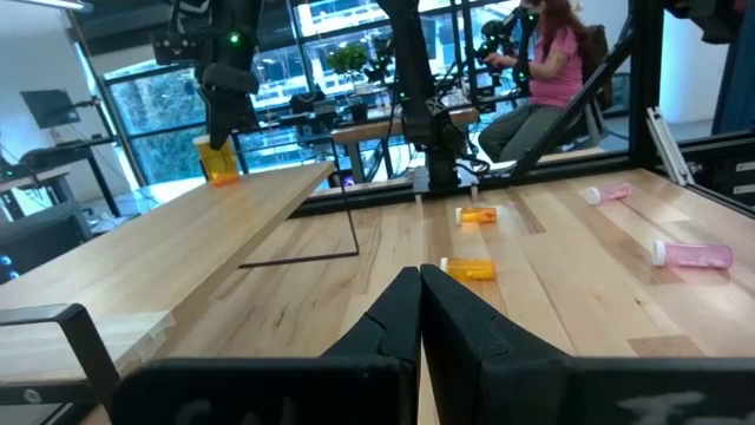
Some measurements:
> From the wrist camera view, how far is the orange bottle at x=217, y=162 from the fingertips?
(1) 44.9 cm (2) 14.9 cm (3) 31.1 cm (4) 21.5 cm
1
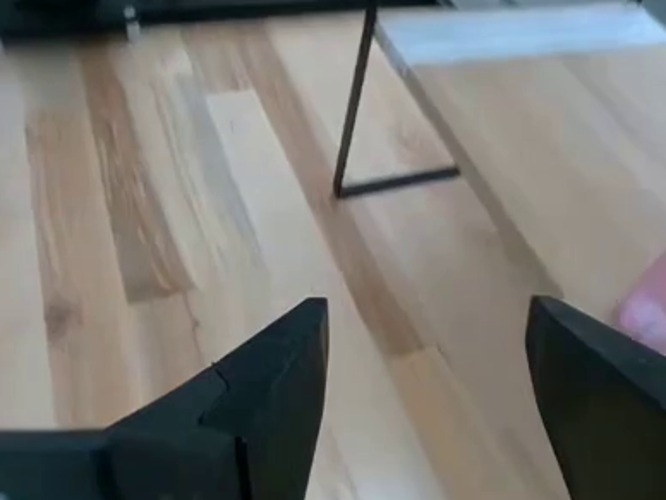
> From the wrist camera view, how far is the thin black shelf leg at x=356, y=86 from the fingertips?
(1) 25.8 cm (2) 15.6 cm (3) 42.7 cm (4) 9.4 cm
1
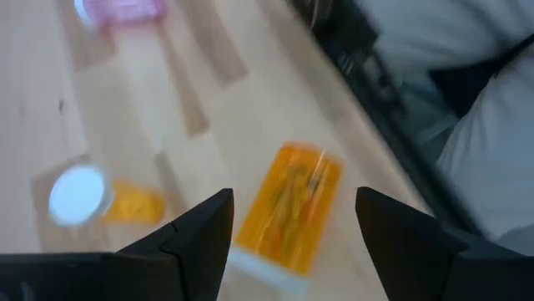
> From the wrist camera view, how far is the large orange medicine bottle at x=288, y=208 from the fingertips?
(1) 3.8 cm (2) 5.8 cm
2
